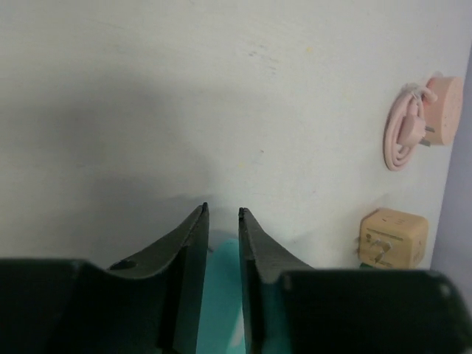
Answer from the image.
Ignoring sideways offset, the pink rounded socket seen at (443,112) is ahead of the fingertips along the gripper's axis by 24 cm.
The beige cube plug sits 25 cm from the gripper's fingertips.
Relative to the end effector, the pink rounded socket seen at (443,112) falls on the right.
